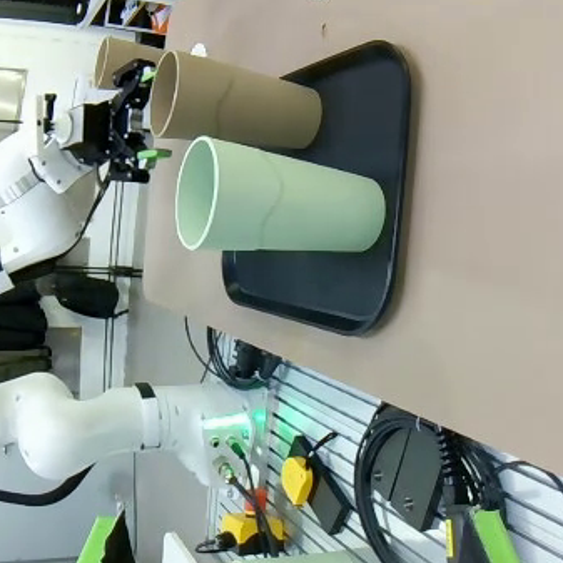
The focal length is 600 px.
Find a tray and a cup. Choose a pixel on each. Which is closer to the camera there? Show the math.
Tray: at (336, 293), depth ≈ 56.3 cm
Cup: at (243, 197), depth ≈ 42.0 cm
Compare the depths: 42.0 < 56.3
Answer: cup
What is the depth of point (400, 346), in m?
0.48
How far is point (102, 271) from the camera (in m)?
4.08
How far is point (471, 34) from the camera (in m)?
0.39
